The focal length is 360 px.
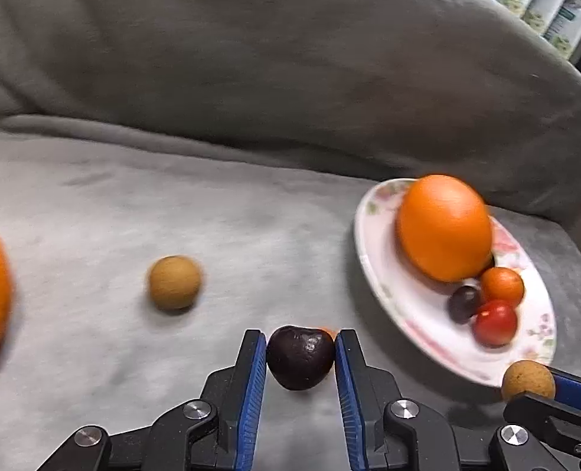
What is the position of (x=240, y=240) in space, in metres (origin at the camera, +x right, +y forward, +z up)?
(-0.031, 0.221, -0.003)

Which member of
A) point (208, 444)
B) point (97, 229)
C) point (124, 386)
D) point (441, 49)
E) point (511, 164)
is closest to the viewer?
point (208, 444)

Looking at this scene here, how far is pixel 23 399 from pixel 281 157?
0.809 ft

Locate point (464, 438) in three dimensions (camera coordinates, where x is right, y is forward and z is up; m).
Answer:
(0.040, 0.068, -0.047)

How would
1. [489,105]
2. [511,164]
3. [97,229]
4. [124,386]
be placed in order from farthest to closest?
[511,164] → [489,105] → [97,229] → [124,386]

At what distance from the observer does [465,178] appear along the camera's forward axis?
34.3cm

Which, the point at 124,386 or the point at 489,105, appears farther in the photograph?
the point at 489,105

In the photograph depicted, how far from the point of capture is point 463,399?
190 mm

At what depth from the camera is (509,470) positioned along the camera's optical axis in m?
0.05

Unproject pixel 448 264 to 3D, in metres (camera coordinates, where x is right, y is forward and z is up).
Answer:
(0.104, 0.223, -0.019)

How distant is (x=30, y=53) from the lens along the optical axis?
18.3 cm

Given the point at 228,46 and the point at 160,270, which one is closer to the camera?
the point at 160,270

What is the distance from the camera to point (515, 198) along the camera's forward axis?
0.37 metres

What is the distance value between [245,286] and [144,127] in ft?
0.49

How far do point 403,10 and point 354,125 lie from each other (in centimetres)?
9.8

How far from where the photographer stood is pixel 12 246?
160 millimetres

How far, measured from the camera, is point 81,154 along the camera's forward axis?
0.22 meters

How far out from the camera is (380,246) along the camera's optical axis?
0.775ft

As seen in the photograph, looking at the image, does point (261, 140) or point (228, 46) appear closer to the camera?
point (228, 46)

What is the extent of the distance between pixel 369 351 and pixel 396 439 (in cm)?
12.9

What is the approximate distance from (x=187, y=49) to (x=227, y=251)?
131 millimetres

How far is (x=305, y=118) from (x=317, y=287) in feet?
0.41

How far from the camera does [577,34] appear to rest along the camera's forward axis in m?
0.37
